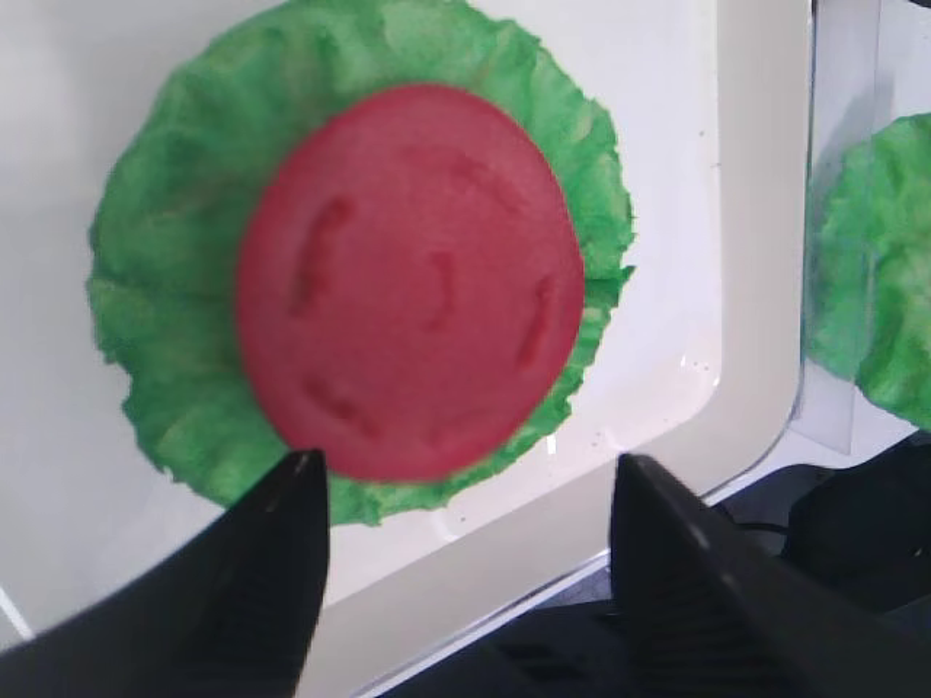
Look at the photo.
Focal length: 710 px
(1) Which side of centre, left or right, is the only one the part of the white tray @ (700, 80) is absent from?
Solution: left
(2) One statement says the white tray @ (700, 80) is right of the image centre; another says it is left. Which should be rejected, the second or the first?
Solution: the second
